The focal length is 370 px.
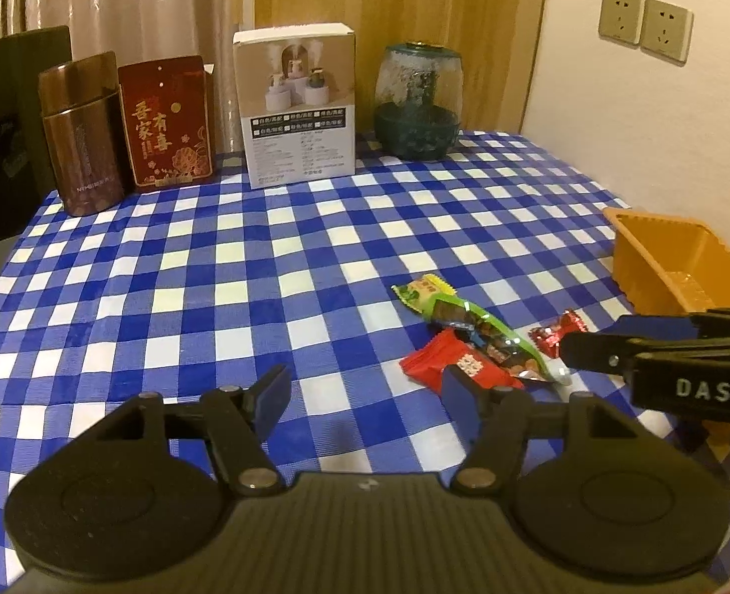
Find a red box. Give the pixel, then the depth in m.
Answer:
(166, 120), 0.356 m

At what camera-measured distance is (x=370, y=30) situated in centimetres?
44.7

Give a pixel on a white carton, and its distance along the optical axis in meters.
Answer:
[298,105], 0.373 meters

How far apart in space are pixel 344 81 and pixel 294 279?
23.6cm

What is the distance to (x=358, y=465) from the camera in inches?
7.71

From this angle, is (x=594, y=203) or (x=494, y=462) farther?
(x=594, y=203)

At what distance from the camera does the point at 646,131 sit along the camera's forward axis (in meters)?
0.393

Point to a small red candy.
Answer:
[557, 332]

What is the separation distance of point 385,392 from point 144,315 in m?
0.199

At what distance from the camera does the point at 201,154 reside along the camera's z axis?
403 mm

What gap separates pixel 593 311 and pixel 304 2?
0.520 m

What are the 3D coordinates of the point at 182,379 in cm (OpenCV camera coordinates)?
(-12.3, 5.6, 22.6)

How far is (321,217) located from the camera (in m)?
0.382

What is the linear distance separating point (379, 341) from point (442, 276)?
94 mm

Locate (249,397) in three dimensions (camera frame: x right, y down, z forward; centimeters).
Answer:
(-3.4, 2.9, 10.2)

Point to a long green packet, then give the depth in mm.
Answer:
(472, 330), 242 mm

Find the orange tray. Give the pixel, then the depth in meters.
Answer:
(642, 270), 0.267 meters

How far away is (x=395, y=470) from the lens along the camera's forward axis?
0.635 feet

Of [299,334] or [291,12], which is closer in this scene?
[299,334]

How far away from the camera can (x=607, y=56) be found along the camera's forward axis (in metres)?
0.407

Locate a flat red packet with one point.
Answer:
(448, 365)

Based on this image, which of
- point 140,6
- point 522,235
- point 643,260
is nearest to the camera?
point 643,260

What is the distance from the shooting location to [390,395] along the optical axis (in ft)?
0.758
